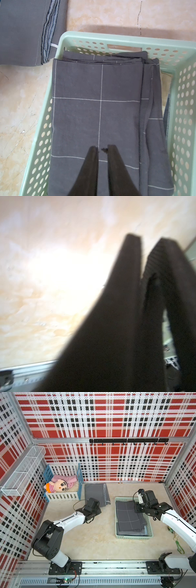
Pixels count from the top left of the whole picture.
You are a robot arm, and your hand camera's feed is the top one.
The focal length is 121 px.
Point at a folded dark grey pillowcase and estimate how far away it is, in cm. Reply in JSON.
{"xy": [95, 92], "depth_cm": 22.3}
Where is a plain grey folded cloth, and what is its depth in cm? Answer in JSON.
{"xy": [21, 27], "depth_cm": 34.6}
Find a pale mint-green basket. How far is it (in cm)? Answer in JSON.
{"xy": [189, 73], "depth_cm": 21.2}
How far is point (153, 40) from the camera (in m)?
0.208
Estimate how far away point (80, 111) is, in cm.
22.0
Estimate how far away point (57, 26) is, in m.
0.329
